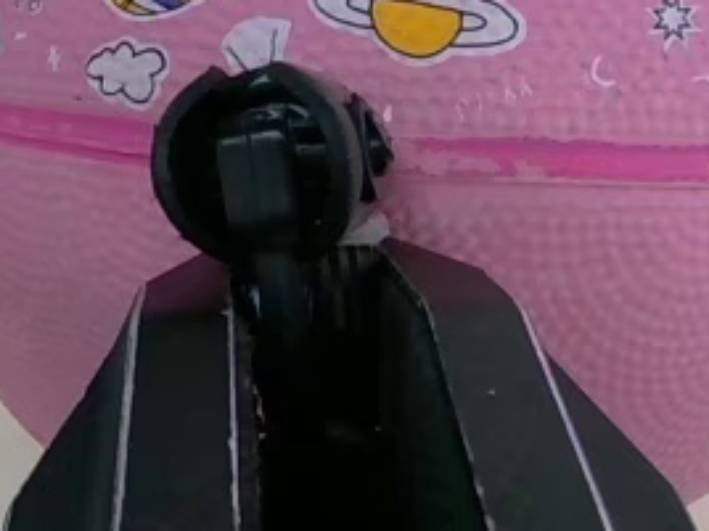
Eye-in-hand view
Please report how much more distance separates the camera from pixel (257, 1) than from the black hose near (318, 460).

Looks like 20 millimetres.

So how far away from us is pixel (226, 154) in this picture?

Roughly 87 millimetres.

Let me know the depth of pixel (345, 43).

The depth is 106 millimetres.

